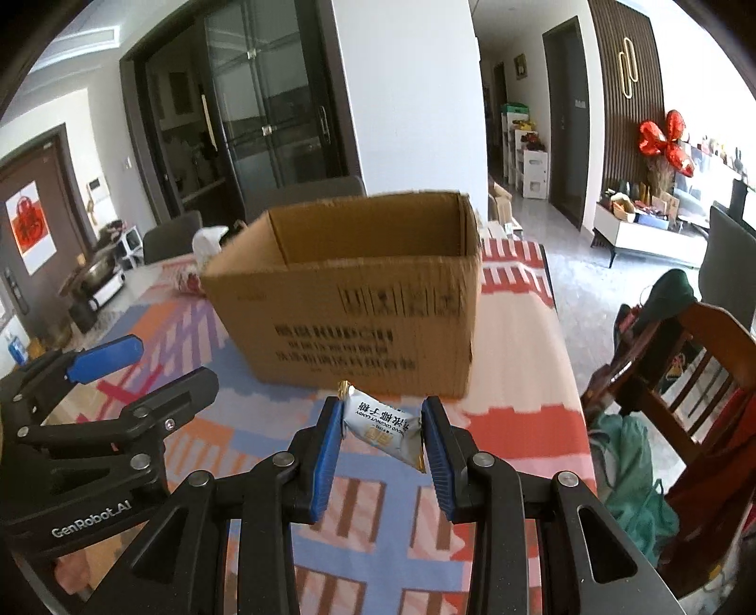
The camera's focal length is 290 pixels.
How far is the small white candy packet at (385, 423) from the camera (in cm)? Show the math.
Real size ≈ 1.8 cm
Edge pixels: (373, 447), (394, 408)
Size in the image = √((394 − 373)² + (447 − 408)²) = 44 px
Depth = focal length × real size ÷ size in the image = 290 × 1.8 ÷ 44 = 11.9 cm
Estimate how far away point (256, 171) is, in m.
1.39
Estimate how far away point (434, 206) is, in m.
0.28
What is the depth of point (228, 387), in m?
0.31
